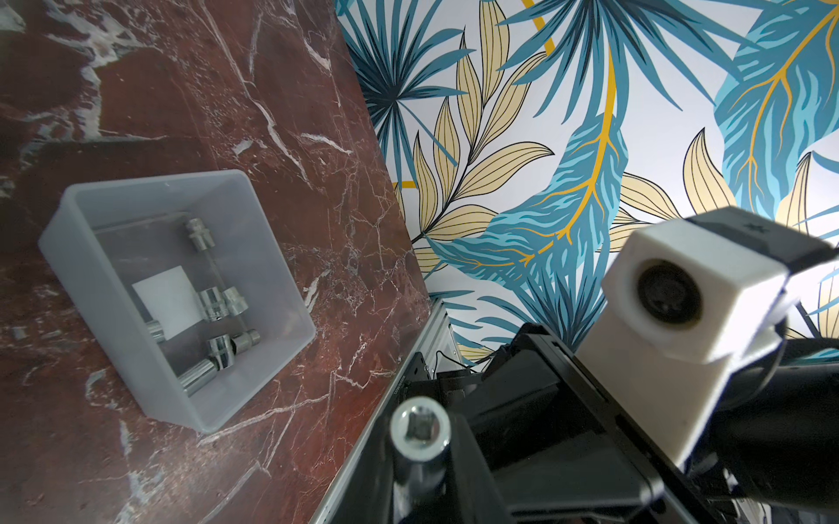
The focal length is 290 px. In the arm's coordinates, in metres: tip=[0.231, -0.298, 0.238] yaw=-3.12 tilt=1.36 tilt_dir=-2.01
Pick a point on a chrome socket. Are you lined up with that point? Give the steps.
Chrome socket: at (420, 428)
Going straight down, the gripper lands at: (84, 450)
Error right in the picture ≈ -0.012 m (measured in the arm's xy plane; from this camera angle, the point appears right of the landing spot)
Error up in the picture ≈ -0.002 m
Picture right, in the arm's axes = (cos(yaw), sin(yaw)) = (cos(-3.12), sin(-3.12)) = (-1.000, -0.022)
Picture up, in the arm's axes = (-sin(yaw), cos(yaw)) = (0.022, -1.000)
Move = error right × picture right + error up × picture up = -0.012 × (-1.000, -0.022) + (-0.002) × (0.022, -1.000) = (0.012, 0.002) m
New position = tip + move = (0.231, -0.298) + (0.012, 0.002) = (0.243, -0.296) m
Distance to move = √(0.012² + 0.002²) = 0.012 m
Lined up (within 0.02 m)? 0.012 < 0.02, so yes
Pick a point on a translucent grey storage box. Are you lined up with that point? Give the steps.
Translucent grey storage box: at (267, 253)
Going straight down, the gripper lands at: (84, 450)
Error right in the picture ≈ 0.031 m
Error up in the picture ≈ 0.136 m
Picture right, in the arm's axes = (cos(yaw), sin(yaw)) = (cos(-3.12), sin(-3.12)) = (-1.000, -0.022)
Picture up, in the arm's axes = (-sin(yaw), cos(yaw)) = (0.022, -1.000)
Move = error right × picture right + error up × picture up = 0.031 × (-1.000, -0.022) + 0.136 × (0.022, -1.000) = (-0.028, -0.137) m
New position = tip + move = (0.231, -0.298) + (-0.028, -0.137) = (0.203, -0.435) m
Distance to move = √((-0.028)² + (-0.137)²) = 0.140 m
Lined up (within 0.02 m)? 0.140 ≥ 0.02, so no
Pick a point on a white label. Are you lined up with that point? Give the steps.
White label: at (165, 292)
Going straight down, the gripper lands at: (84, 450)
Error right in the picture ≈ -0.002 m
Error up in the picture ≈ 0.100 m
Picture right, in the arm's axes = (cos(yaw), sin(yaw)) = (cos(-3.12), sin(-3.12)) = (-1.000, -0.022)
Picture up, in the arm's axes = (-sin(yaw), cos(yaw)) = (0.022, -1.000)
Move = error right × picture right + error up × picture up = -0.002 × (-1.000, -0.022) + 0.100 × (0.022, -1.000) = (0.004, -0.100) m
New position = tip + move = (0.231, -0.298) + (0.004, -0.100) = (0.235, -0.398) m
Distance to move = √(0.004² + (-0.100)²) = 0.100 m
Lined up (within 0.02 m)? 0.100 ≥ 0.02, so no
